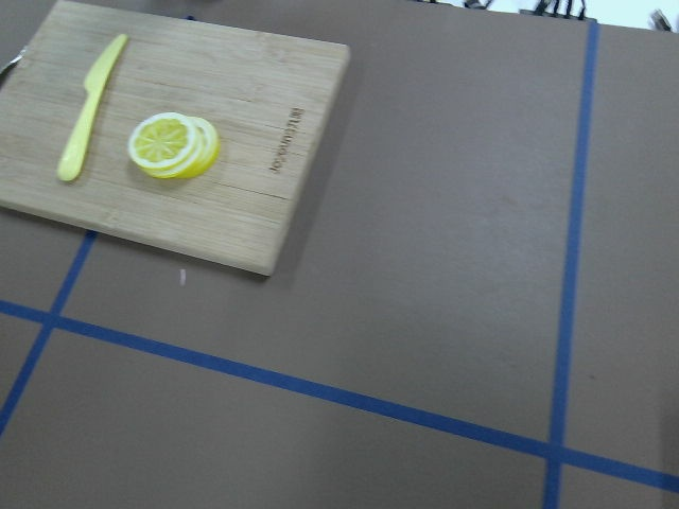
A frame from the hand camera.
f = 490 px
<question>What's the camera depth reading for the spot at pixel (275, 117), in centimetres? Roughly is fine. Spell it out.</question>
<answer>Forty-four centimetres.</answer>
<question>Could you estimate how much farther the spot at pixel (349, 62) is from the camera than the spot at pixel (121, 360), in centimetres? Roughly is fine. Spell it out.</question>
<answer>Ten centimetres.</answer>
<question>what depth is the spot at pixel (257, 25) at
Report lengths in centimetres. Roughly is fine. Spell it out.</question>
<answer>Fifty centimetres.</answer>
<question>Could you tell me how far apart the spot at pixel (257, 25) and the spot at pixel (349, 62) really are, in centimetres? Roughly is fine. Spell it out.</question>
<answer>Eleven centimetres.</answer>
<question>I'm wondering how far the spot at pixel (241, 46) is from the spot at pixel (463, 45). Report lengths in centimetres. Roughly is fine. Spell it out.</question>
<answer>Twenty-one centimetres.</answer>
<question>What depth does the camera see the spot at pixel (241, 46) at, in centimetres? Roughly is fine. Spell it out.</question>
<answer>Forty-eight centimetres.</answer>
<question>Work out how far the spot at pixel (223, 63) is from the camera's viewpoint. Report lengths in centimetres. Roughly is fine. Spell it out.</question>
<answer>Forty-seven centimetres.</answer>
